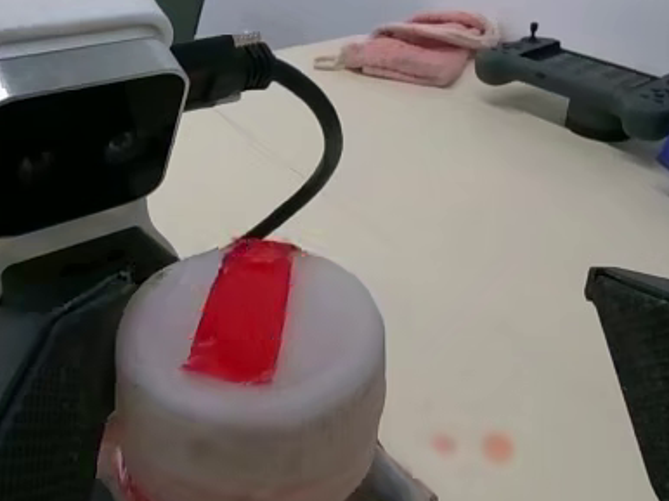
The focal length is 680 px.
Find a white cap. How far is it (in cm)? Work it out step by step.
Location: (250, 458)
Endpoints: (116, 390), (383, 390)
Span in the image = 383 - 116 = 267 px
Actual span ≈ 3.7 cm
Depth = focal length * actual span / span in the image = 680 * 3.7 / 267 = 9.4 cm
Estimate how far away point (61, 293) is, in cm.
8.2
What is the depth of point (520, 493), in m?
0.333
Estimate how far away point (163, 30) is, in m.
0.142
